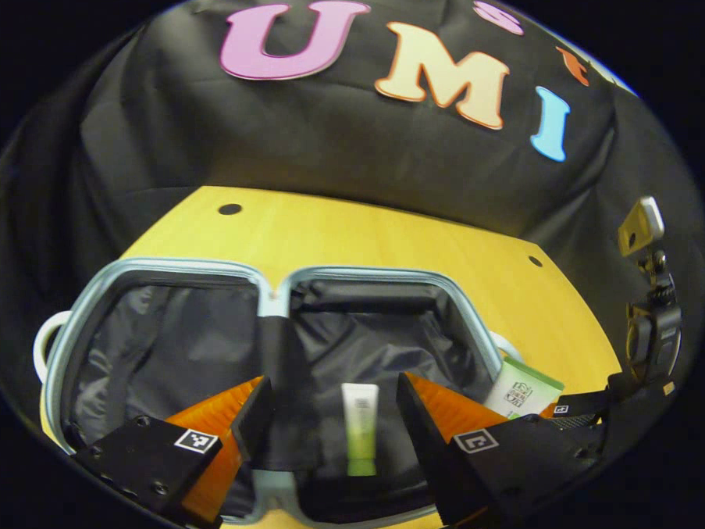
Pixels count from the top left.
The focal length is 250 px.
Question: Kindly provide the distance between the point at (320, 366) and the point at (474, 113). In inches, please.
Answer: 26.3

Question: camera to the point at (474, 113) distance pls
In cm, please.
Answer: 44.9

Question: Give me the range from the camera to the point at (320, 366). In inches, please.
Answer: 9.5

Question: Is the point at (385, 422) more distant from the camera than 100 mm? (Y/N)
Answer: Y

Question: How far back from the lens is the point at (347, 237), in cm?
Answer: 48.9

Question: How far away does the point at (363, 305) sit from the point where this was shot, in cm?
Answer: 31.0

